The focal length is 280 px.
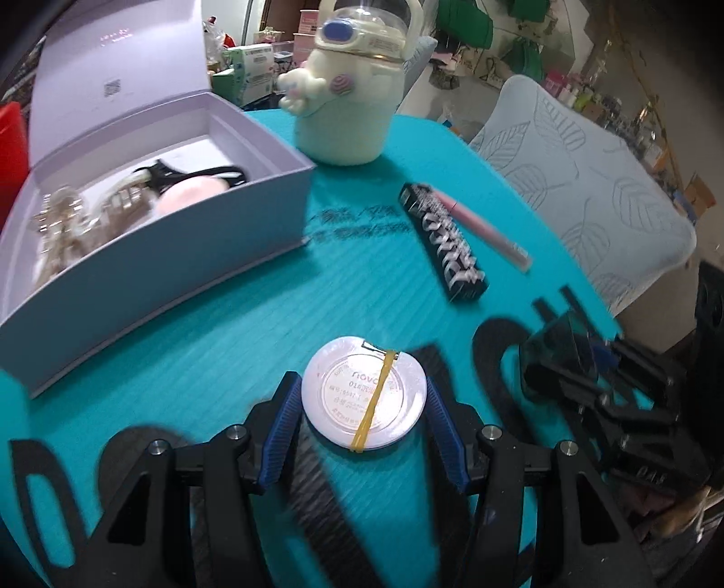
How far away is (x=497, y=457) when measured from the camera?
2.48 inches

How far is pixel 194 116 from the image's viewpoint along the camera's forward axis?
0.681 feet

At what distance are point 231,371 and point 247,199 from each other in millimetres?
84

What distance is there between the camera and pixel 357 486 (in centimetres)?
10.6

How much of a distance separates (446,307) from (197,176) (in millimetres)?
202

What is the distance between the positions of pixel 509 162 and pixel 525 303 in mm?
337

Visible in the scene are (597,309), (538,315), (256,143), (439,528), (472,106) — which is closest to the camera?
(439,528)

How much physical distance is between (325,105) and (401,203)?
110mm

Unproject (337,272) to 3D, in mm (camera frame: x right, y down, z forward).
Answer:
(-14, -21, 172)

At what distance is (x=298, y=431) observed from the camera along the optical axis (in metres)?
0.115

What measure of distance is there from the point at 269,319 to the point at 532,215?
13.36 inches

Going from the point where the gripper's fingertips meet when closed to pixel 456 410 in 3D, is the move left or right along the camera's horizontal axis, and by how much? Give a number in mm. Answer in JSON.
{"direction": "right", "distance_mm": 35}

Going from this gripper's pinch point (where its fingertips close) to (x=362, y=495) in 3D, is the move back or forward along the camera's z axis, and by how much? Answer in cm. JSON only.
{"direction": "back", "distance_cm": 2.6}

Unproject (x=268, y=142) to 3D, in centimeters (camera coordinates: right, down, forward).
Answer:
(-6.2, -11.0, 15.7)

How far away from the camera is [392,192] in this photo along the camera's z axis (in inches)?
9.49

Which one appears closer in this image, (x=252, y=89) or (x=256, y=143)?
(x=256, y=143)

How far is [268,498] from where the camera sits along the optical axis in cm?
9.4

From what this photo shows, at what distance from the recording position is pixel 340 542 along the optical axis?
0.089 m

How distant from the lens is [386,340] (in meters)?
0.153

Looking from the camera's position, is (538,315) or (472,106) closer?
(538,315)

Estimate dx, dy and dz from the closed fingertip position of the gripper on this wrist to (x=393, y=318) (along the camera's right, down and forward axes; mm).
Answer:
(19, -28, 31)

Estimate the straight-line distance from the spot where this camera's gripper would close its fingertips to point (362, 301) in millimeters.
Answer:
50

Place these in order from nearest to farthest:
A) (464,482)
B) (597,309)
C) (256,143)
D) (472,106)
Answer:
1. (464,482)
2. (256,143)
3. (597,309)
4. (472,106)

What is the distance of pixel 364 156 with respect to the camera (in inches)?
9.37

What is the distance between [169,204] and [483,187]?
335mm

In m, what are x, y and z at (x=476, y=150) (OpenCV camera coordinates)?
(0.221, -0.297, 0.436)

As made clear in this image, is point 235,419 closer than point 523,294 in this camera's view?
Yes
